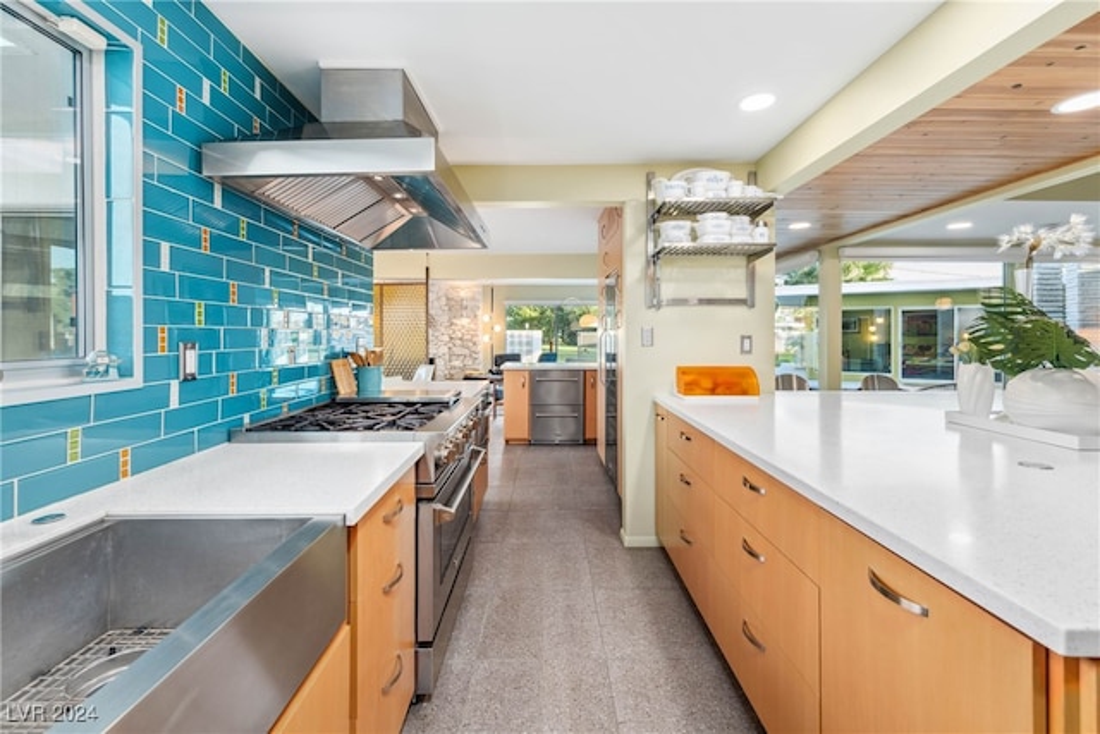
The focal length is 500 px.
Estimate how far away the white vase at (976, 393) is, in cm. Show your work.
Edge pixels: (976, 363), (976, 415)
True span ≈ 18.8 cm
Apparent span = 415 - 363 = 52 px
Depth = focal length · true span / apparent span = 500 · 18.8 / 52 = 180.8 cm
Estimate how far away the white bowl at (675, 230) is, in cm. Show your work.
Edge pixels: (658, 231), (691, 231)
True span ≈ 17.9 cm
Apparent span = 691 - 658 = 33 px
Depth = focal length · true span / apparent span = 500 · 17.9 / 33 = 271.2 cm
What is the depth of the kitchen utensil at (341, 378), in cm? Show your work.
Edge pixels: (338, 358), (348, 397)
True span ≈ 20.4 cm
Apparent span = √((348 - 338)² + (397 - 358)²) = 40 px
Depth = focal length · true span / apparent span = 500 · 20.4 / 40 = 255.0 cm
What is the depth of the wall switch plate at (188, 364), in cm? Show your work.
Edge pixels: (188, 342), (188, 381)
True span ≈ 11.7 cm
Apparent span = 381 - 342 = 39 px
Depth = focal length · true span / apparent span = 500 · 11.7 / 39 = 150.0 cm
